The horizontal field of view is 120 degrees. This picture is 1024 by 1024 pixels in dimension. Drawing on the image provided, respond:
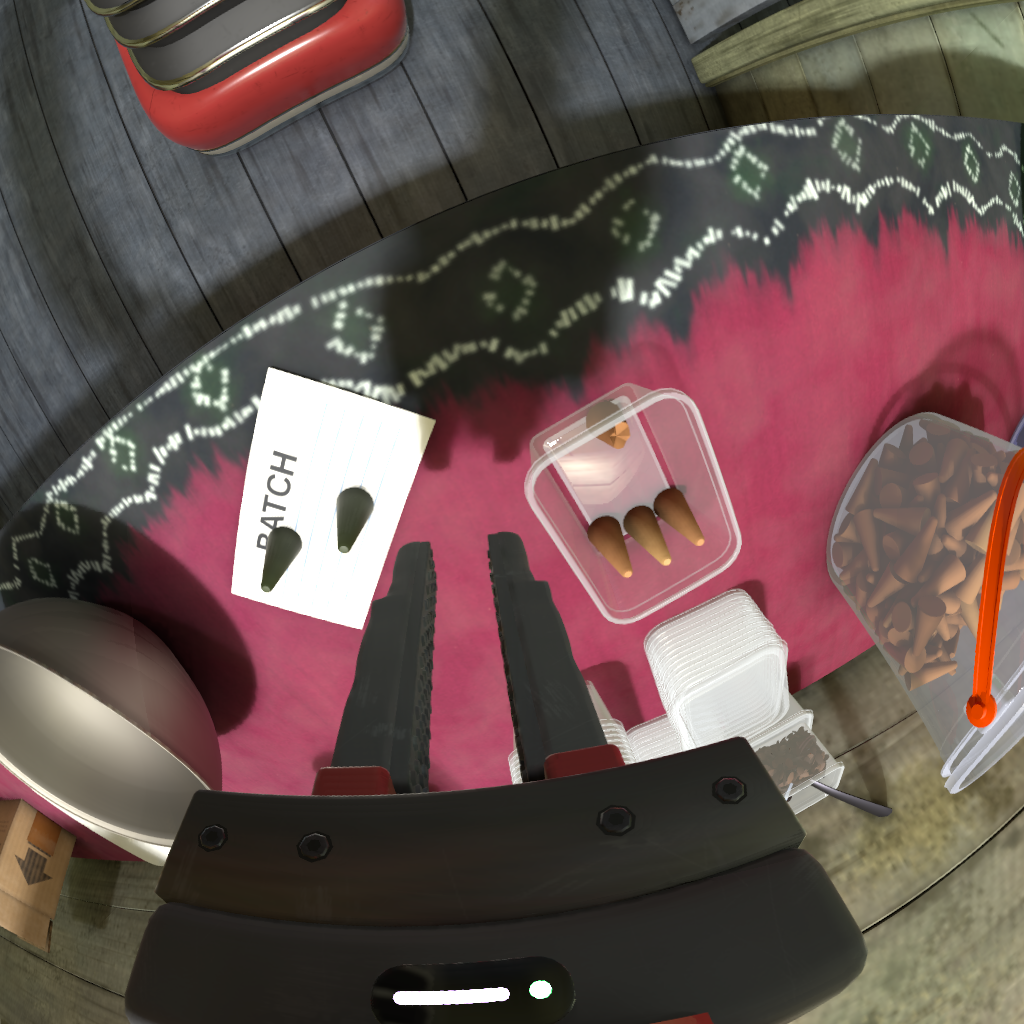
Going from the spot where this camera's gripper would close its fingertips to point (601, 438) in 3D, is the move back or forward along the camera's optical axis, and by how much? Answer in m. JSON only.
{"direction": "forward", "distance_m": 0.041}

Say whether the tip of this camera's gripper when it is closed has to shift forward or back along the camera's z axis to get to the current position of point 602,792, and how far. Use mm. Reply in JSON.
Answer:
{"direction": "back", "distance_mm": 113}

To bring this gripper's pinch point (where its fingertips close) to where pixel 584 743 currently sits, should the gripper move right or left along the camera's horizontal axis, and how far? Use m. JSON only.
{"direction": "right", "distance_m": 0.029}

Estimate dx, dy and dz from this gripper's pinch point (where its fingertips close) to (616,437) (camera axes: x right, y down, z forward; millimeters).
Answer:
(61, -47, 34)

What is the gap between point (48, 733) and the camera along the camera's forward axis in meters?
0.209

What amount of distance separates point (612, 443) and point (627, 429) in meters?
0.013

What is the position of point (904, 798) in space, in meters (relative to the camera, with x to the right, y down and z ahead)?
(0.338, 0.246, 0.273)

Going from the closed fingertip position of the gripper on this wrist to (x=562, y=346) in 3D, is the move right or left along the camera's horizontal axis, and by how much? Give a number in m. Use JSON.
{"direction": "right", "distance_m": 0.039}

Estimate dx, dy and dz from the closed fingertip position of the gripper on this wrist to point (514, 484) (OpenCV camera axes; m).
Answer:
(0.018, -0.029, 0.063)

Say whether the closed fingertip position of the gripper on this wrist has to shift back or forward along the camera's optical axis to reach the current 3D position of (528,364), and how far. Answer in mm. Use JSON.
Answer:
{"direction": "forward", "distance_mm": 35}

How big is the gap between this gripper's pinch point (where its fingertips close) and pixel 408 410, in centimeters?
7.5

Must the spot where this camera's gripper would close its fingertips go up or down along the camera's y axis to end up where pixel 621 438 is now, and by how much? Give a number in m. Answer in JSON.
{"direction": "up", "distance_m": 0.047}

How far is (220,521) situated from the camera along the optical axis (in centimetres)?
21.4

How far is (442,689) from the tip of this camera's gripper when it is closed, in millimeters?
163

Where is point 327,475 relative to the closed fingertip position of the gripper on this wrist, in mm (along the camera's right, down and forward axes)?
(-66, -33, 43)

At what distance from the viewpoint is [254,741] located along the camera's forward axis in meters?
0.304

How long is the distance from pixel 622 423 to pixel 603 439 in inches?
0.43

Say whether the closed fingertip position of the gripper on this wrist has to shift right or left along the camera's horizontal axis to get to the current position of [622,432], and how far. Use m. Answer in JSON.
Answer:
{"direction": "right", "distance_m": 0.064}

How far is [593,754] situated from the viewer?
0.070 metres
